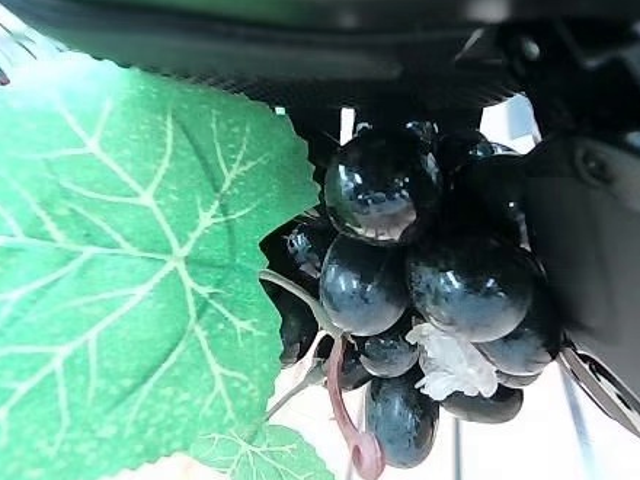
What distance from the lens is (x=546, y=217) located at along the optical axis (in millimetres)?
72

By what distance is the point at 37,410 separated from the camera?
0.06 metres

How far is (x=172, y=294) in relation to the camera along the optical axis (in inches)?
2.86

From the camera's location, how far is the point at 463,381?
0.329ft

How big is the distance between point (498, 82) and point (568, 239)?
0.03 meters

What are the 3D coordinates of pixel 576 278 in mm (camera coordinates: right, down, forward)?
(43, 6, 72)

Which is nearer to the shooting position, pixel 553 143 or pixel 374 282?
pixel 553 143

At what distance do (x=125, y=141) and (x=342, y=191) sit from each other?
0.04 metres

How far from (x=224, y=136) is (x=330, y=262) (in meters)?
0.03

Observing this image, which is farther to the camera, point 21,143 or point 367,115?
point 367,115

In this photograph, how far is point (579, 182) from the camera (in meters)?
0.06

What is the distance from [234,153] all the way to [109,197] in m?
0.02

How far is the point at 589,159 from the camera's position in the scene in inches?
2.31

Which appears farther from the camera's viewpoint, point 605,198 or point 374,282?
point 374,282

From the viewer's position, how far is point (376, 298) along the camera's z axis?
0.09m

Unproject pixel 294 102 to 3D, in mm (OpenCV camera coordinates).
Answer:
(-5, -26, 83)

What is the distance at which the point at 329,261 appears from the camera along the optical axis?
0.09m

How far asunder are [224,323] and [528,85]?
2.40 inches

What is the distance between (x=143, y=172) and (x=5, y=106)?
0.02 meters

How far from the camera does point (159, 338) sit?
0.235ft

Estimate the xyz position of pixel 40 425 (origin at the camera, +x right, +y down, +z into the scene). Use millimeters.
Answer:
(-40, 26, 65)
